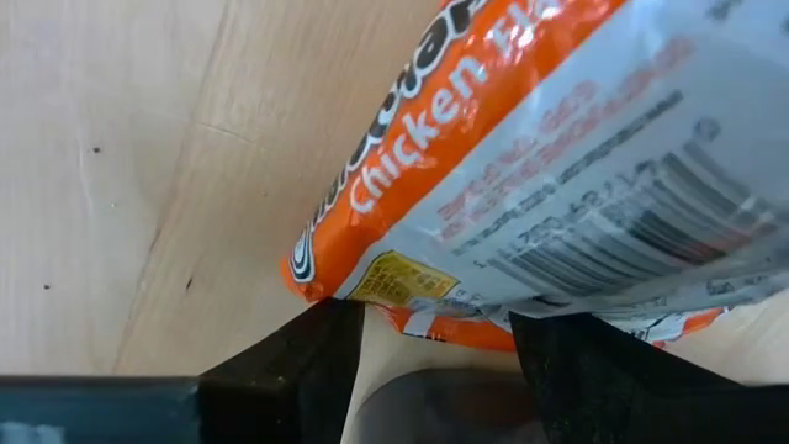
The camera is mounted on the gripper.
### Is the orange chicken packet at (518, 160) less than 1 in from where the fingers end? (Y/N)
N.

